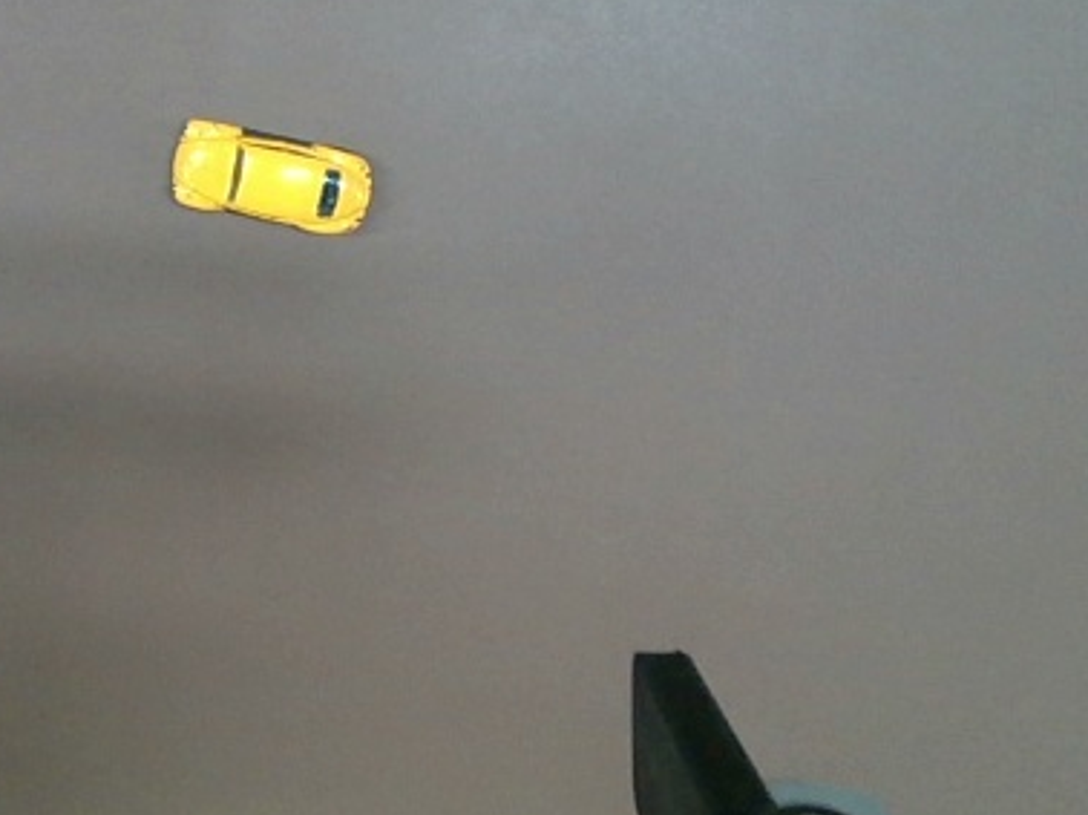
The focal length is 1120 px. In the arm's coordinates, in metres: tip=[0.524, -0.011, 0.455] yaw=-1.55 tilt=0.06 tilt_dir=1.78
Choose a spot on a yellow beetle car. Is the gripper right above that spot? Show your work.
Yellow beetle car: at (312, 188)
Where the gripper would land: (401, 266)
Error right in the picture ~ -0.046 m
Error up in the picture ~ 0.047 m
Picture right, in the arm's axes = (cos(yaw), sin(yaw)) = (cos(-1.55), sin(-1.55)) = (0.021, -1.000)
Picture up, in the arm's axes = (-sin(yaw), cos(yaw)) = (1.000, 0.021)
Move = error right * picture right + error up * picture up = -0.046 * (0.021, -1.000) + 0.047 * (1.000, 0.021) = (0.046, 0.047) m
Goal = tip + move = (0.524, -0.011) + (0.046, 0.047) = (0.570, 0.036) m
Length of the move = sqrt(0.046**2 + 0.047**2) = 0.066 m
Lined up (within 0.02 m)? 0.066 >= 0.02, so no
